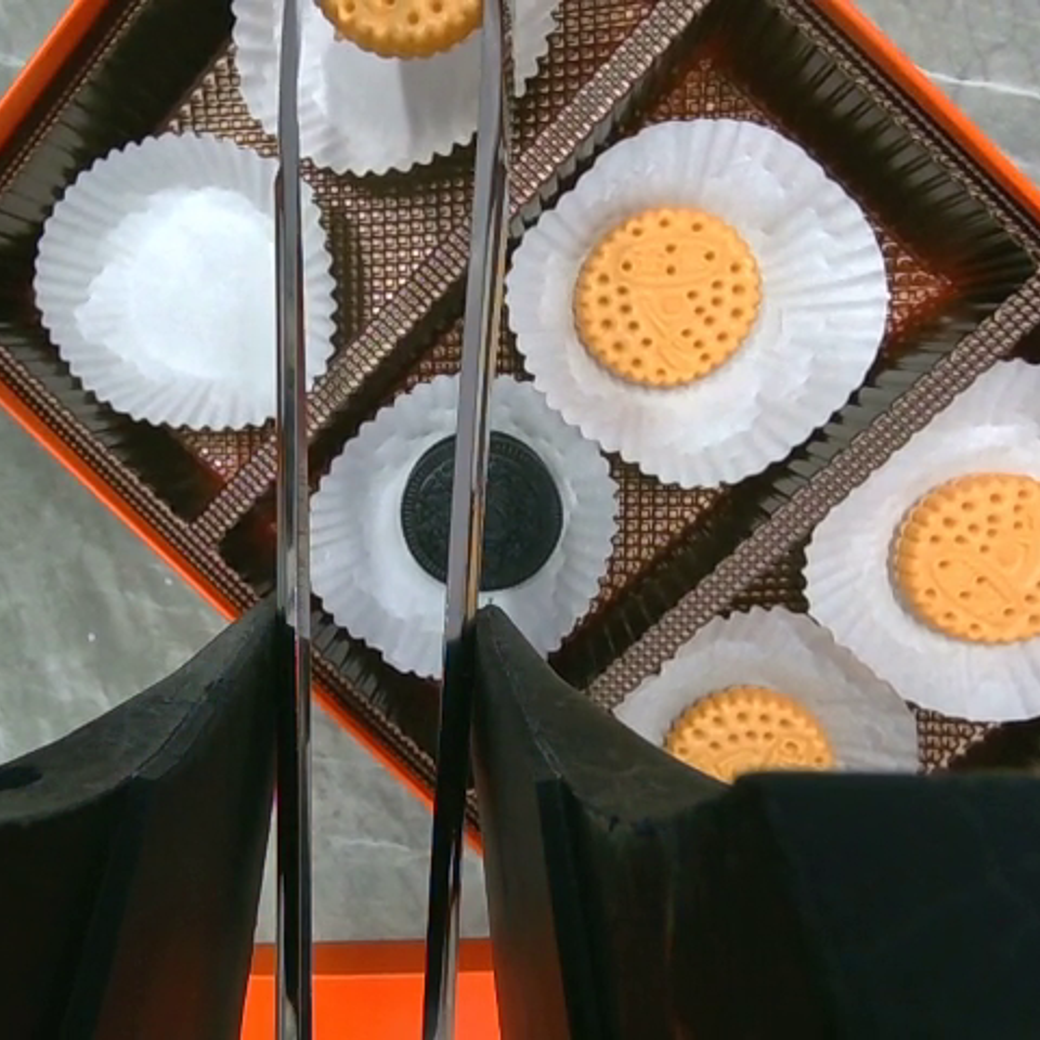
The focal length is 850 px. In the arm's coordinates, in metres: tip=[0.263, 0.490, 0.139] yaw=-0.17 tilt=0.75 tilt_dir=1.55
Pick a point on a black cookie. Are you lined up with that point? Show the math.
Black cookie: at (523, 497)
Where the gripper would land if lowered vertically: (441, 532)
Offset right in the image: about 0.023 m
Offset up in the image: about 0.011 m
Image right, in the arm's axes = (cos(yaw), sin(yaw)) = (cos(-0.17), sin(-0.17)) = (0.986, -0.169)
Image up, in the arm's axes = (-sin(yaw), cos(yaw)) = (0.169, 0.986)
Move = offset right * image right + offset up * image up = 0.023 * (0.986, -0.169) + 0.011 * (0.169, 0.986) = (0.025, 0.007) m
Goal = tip + move = (0.263, 0.490) + (0.025, 0.007) = (0.288, 0.497) m
Distance to move = sqrt(0.025^2 + 0.007^2) = 0.026 m
Lined up (within 0.02 m)? 0.026 >= 0.02, so no
